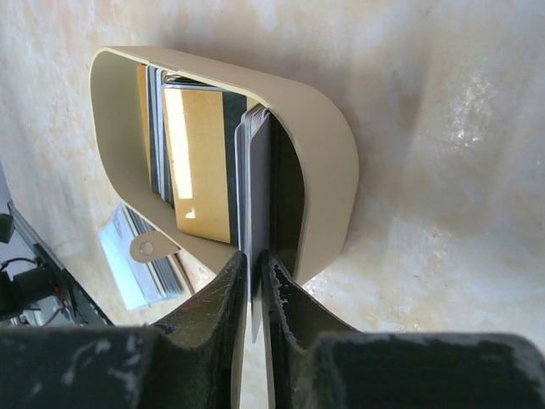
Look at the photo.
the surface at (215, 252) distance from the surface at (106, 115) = 12.8 cm.
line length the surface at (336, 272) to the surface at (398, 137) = 7.9 cm.
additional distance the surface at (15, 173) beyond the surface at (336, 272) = 51.9 cm.
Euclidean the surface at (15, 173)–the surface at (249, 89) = 76.3 cm.
